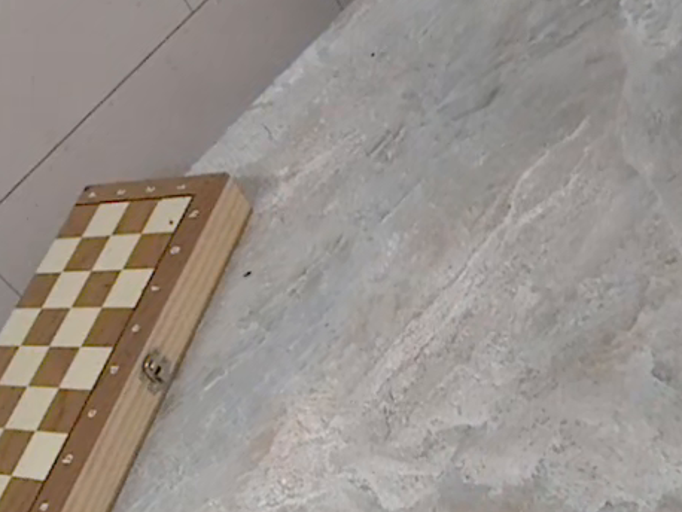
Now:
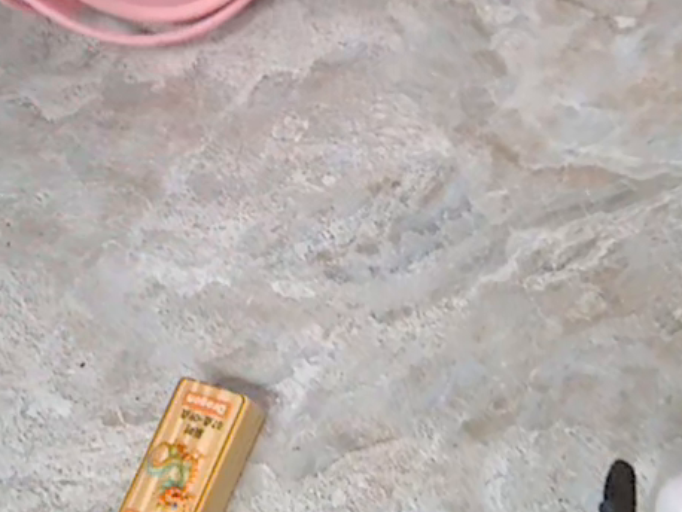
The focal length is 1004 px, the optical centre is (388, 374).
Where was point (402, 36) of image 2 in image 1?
out of view
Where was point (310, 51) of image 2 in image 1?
[658, 482]
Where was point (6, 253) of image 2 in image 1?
out of view
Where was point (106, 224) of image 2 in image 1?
out of view
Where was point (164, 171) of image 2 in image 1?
out of view
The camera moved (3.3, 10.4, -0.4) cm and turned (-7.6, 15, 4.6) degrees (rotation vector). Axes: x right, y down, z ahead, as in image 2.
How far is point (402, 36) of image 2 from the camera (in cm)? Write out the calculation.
Same point in image 1: out of view, so can't triangulate
Estimated depth ≈ 39.8 cm
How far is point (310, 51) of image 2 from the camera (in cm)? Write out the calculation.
Same point in image 1: (658, 482)
Lens distortion: small, but non-square pixels can throw off triangulation
Estimated depth ≈ 40.7 cm
